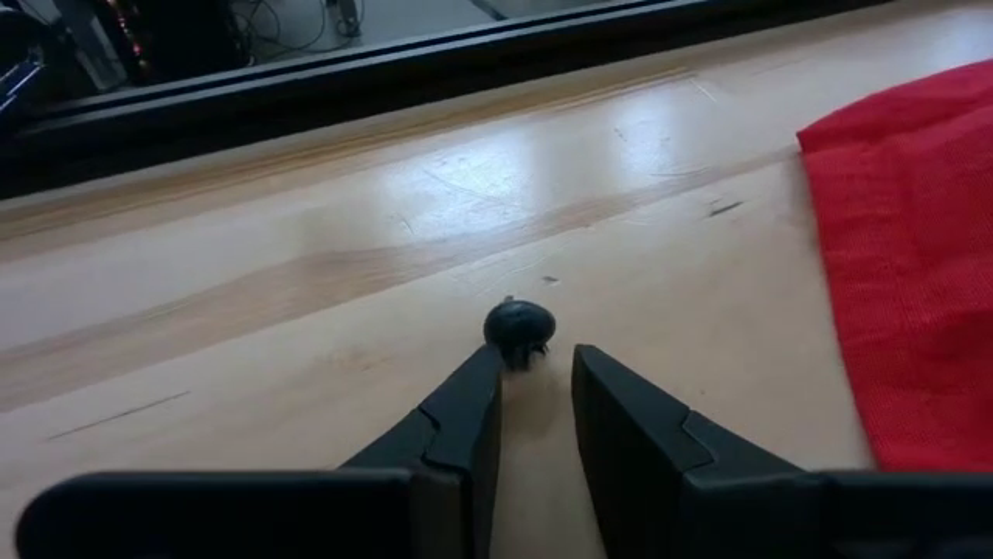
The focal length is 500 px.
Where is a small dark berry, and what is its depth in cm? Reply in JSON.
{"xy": [520, 325], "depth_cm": 11.0}
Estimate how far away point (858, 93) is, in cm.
20.9
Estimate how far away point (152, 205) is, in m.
0.164
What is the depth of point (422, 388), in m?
0.112
